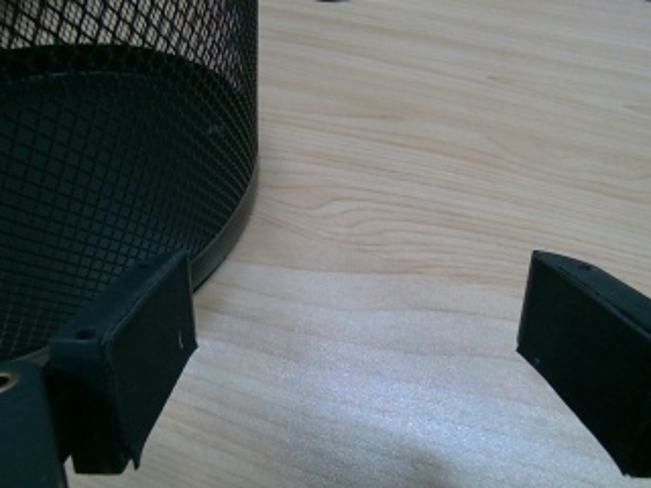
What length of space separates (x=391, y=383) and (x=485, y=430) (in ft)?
0.098

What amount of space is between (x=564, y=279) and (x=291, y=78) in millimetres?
206

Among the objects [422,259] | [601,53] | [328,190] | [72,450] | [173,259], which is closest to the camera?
[72,450]

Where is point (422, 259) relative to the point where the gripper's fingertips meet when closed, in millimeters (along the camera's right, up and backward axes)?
(30, 1, -59)

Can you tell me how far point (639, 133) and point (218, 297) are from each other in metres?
0.231

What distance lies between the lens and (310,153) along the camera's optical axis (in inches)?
8.26

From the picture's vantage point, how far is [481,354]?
14.7 centimetres

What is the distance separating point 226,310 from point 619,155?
20.3 cm

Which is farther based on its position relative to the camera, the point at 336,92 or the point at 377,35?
the point at 377,35

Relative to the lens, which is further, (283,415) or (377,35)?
(377,35)

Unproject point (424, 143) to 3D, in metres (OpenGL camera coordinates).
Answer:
(0.048, 0.050, -0.218)

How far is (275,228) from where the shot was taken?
0.178 metres

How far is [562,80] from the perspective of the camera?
10.42 inches

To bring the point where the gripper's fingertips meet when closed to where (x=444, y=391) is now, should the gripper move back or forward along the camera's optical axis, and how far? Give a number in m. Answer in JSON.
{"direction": "forward", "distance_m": 0.026}

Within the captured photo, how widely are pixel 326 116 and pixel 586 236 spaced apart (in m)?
0.133

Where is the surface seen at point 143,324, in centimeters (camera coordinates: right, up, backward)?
(-3.0, -1.3, -7.3)

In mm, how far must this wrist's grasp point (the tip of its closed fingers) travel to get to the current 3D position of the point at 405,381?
49

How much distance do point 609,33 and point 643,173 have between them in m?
0.157

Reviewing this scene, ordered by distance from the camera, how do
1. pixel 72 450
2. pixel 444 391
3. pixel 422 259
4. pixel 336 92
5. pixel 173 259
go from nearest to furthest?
pixel 72 450, pixel 173 259, pixel 444 391, pixel 422 259, pixel 336 92

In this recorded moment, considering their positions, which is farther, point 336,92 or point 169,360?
point 336,92

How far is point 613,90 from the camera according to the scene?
259 mm

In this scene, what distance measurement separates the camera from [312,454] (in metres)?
0.124

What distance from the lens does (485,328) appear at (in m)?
0.154

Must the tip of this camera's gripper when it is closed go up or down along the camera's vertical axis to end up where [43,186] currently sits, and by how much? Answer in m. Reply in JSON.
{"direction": "up", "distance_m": 0.019}

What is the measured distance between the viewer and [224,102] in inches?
5.11

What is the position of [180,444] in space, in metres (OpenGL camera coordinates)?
(-0.041, -0.057, -0.124)

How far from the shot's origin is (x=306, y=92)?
243 mm
